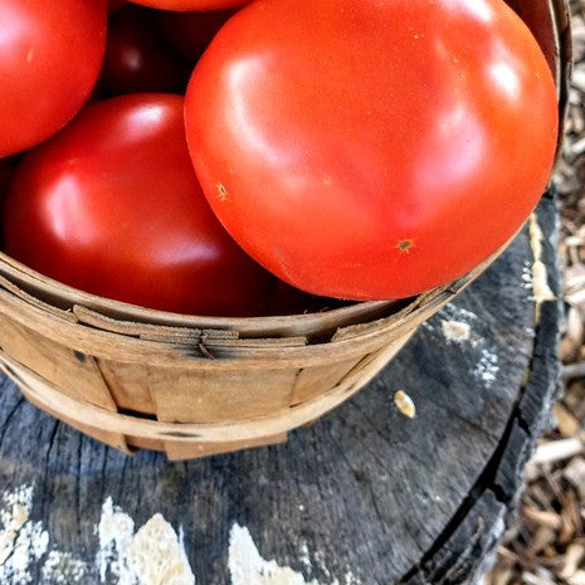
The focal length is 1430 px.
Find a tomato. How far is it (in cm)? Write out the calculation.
Location: (374, 126)
Edge pixels: (190, 149), (555, 103)
Apparent size = √((555 − 190)² + (149 − 103)²) = 368 px
Physical size ≈ 8.7 cm
Distance = focal length × physical size / apparent size = 1430 × 8.7 / 368 = 33.8 cm
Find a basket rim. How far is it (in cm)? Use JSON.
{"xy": [156, 320], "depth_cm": 34.1}
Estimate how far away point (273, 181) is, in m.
0.338
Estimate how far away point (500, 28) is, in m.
0.349
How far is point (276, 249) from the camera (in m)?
0.343
